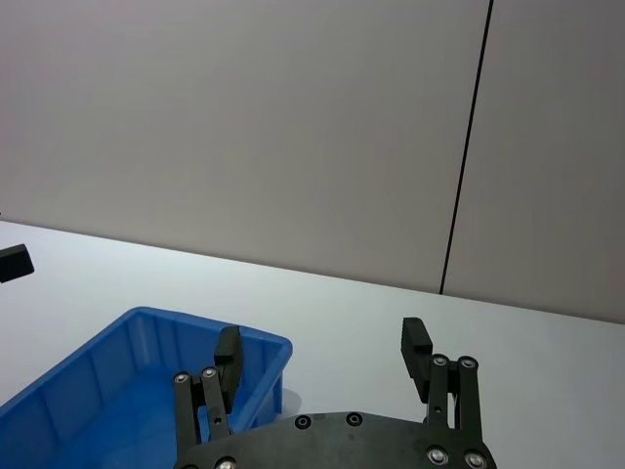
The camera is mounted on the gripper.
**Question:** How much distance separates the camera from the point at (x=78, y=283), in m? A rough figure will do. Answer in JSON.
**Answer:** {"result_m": 0.57}

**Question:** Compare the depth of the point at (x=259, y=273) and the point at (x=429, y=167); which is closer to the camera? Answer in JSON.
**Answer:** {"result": "point at (x=429, y=167)"}

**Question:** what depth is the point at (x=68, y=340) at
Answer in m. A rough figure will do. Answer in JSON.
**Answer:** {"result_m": 0.46}

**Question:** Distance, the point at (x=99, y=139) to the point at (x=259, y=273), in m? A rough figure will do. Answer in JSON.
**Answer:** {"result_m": 0.36}

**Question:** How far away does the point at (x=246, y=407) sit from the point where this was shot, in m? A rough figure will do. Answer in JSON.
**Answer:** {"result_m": 0.28}

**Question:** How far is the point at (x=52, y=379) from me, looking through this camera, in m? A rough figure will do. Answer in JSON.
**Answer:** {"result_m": 0.31}

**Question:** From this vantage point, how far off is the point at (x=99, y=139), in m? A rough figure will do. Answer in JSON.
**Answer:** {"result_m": 0.64}

